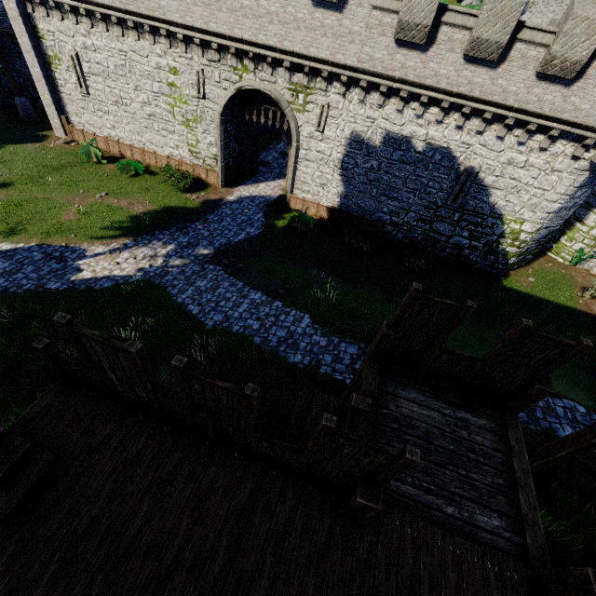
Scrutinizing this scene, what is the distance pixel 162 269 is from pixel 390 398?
41.4ft

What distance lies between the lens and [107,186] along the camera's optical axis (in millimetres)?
19047

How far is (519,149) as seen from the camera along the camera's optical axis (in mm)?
14562

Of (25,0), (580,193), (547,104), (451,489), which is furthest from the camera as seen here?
(25,0)

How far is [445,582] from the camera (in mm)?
4246

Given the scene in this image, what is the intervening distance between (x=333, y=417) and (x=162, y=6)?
68.8 ft

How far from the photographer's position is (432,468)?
5379 mm

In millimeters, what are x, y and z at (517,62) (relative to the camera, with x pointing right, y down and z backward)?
(9061, -9715, -12312)

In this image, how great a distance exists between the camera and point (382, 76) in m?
14.0

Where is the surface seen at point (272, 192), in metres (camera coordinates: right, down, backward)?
(-1.88, -7.76, -21.88)

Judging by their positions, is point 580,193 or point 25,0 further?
point 25,0

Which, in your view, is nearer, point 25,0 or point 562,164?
point 562,164

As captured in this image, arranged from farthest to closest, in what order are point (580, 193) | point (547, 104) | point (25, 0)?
1. point (25, 0)
2. point (580, 193)
3. point (547, 104)

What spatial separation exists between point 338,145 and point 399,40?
5210 millimetres

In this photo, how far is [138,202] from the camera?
1838 cm

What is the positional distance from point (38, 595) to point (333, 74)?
19.2m

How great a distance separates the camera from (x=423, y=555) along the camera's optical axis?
14.5 ft

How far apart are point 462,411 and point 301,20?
17.0 metres

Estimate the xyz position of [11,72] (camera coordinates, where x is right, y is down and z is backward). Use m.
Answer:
(-20.65, -16.28, -21.48)

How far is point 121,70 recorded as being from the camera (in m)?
18.1

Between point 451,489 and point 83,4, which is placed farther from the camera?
point 83,4

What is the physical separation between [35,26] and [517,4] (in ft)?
83.9

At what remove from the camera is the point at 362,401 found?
19.0 feet
